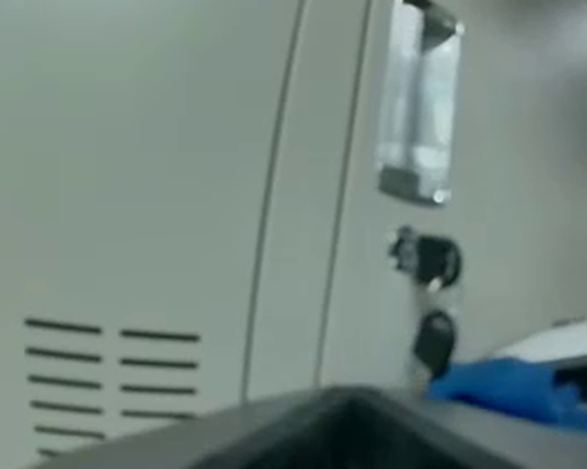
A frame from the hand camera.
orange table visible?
no

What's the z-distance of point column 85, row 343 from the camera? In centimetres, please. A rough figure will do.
12 cm

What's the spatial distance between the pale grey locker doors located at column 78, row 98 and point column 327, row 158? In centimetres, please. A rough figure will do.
10 cm

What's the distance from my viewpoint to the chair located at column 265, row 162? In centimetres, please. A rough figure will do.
I don't see a chair.

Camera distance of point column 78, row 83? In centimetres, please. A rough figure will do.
11 cm

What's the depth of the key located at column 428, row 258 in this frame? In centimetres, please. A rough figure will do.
14 cm

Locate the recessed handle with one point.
column 416, row 98

